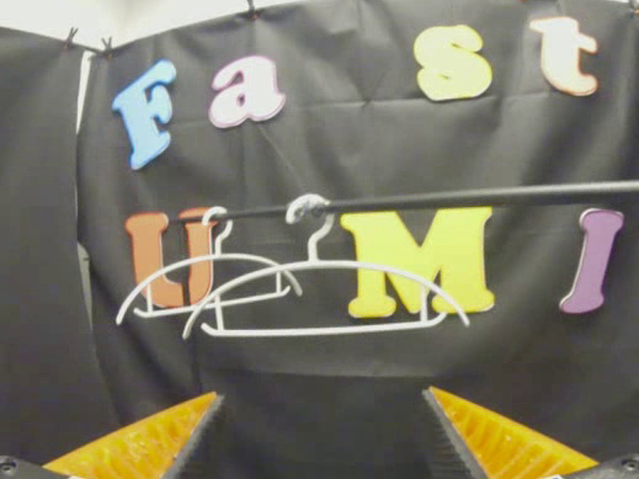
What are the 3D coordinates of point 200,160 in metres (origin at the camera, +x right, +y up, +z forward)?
(-0.320, 0.240, 1.007)

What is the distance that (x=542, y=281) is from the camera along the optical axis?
0.832 m

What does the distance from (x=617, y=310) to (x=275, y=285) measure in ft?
2.941

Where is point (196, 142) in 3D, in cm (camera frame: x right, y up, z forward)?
(-33.7, 30.3, 101.7)

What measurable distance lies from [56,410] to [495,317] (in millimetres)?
1238

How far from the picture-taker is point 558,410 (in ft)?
2.689

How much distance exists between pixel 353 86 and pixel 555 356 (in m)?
0.941

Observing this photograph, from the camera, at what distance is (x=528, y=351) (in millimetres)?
842

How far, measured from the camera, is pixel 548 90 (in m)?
0.832

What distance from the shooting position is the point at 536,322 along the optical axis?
83.5 centimetres

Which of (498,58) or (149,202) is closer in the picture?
(498,58)

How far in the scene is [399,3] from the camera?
0.913 metres

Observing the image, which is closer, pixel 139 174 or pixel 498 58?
pixel 498 58

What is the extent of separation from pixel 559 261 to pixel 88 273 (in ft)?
4.362

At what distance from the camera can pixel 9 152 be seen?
0.854 metres

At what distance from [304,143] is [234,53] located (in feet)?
1.318

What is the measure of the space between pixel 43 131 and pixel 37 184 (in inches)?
7.47

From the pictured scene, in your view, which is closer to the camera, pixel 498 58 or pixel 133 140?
pixel 498 58

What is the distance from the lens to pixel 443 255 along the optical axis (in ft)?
2.888

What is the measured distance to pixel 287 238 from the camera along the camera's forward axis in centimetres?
96.4

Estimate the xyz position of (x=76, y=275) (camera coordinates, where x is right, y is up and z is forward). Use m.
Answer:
(-0.738, -0.121, 1.037)
